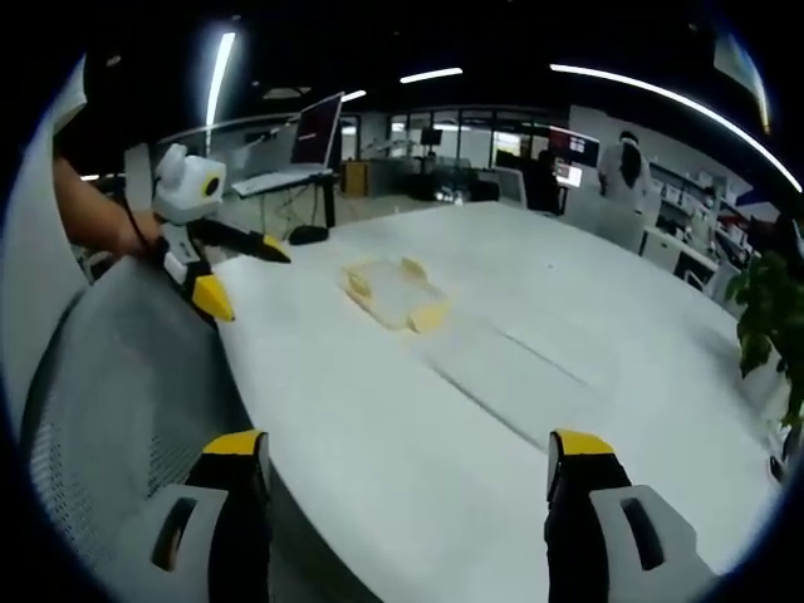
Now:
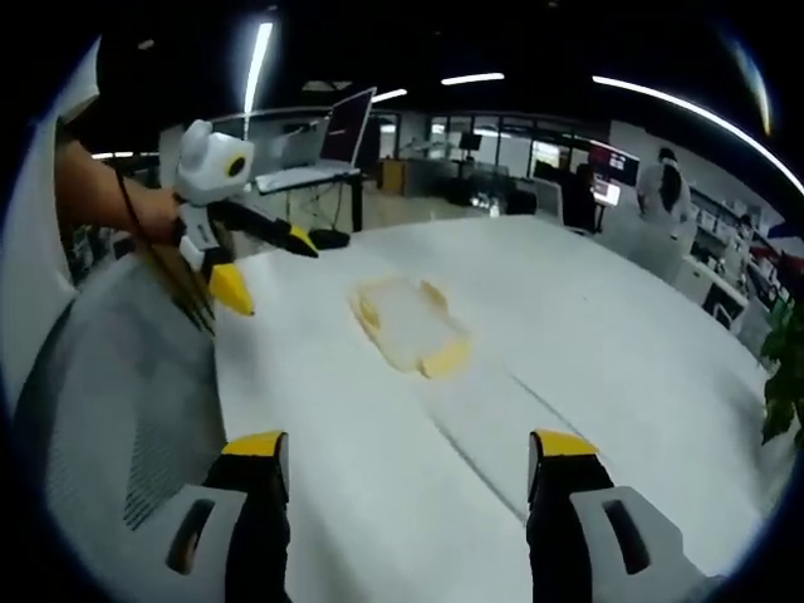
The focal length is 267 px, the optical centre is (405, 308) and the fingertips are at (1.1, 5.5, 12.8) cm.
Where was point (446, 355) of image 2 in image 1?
[433, 315]
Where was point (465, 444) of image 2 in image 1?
[462, 380]
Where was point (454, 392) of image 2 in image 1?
[443, 342]
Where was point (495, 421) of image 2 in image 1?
[485, 362]
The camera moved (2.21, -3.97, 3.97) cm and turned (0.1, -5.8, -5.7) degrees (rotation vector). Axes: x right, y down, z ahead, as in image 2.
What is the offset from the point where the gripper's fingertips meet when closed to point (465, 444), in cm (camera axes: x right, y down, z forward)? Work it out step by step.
Match in image 1: (462, 380)
Lens distortion: too large to triangulate
Depth ≈ 20.6 cm
Right of the camera ≈ 5.2 cm
Down from the camera ≈ 11.8 cm
From the fingertips = (right, down, depth) - fingertips = (5.2, 11.8, 20.6) - (1.1, 5.5, 12.8) = (4.1, 6.3, 7.8) cm
Between the fingers? no
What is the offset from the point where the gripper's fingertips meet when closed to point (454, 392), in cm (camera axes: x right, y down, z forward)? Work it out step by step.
Match in image 1: (443, 342)
Lens distortion: too large to triangulate
Depth ≈ 25.5 cm
Right of the camera ≈ 4.9 cm
Down from the camera ≈ 8.4 cm
From the fingertips = (right, down, depth) - fingertips = (4.9, 8.4, 25.5) - (1.1, 5.5, 12.8) = (3.8, 2.9, 12.7) cm
Between the fingers? no
